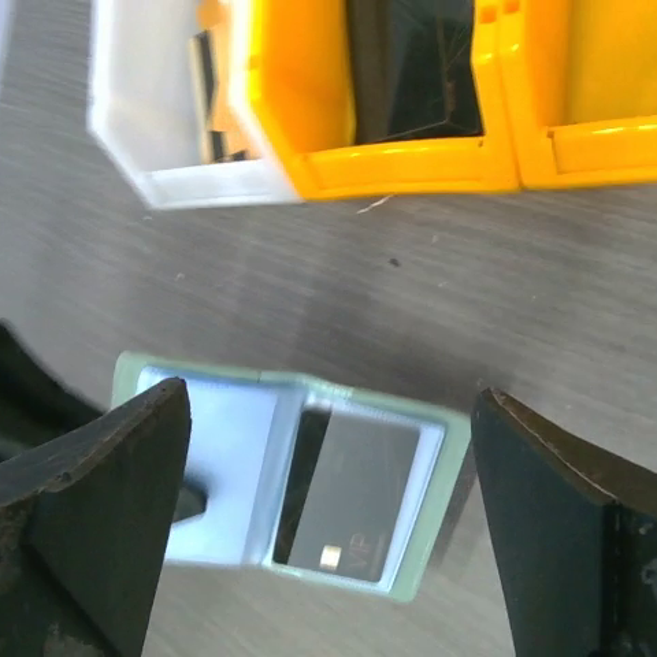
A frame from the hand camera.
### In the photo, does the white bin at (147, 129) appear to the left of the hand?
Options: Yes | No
Yes

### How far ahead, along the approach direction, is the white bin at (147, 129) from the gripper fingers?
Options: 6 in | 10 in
10 in

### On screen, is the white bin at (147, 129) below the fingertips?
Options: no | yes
no

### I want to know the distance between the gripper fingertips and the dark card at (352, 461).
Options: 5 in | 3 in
5 in

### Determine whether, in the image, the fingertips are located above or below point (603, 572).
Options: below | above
above

